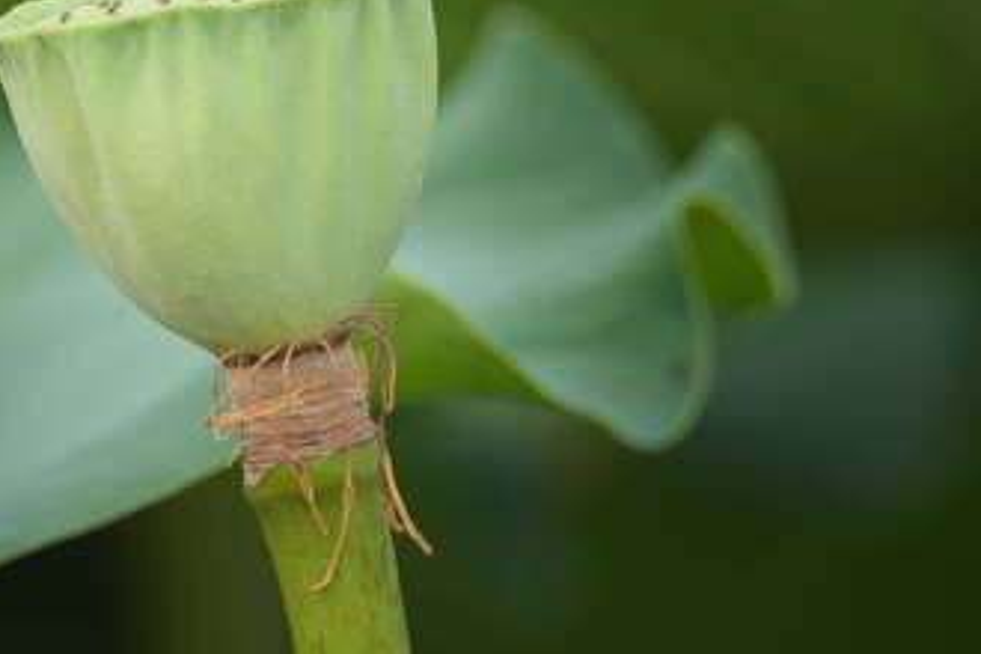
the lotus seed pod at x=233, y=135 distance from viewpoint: 26.3 in
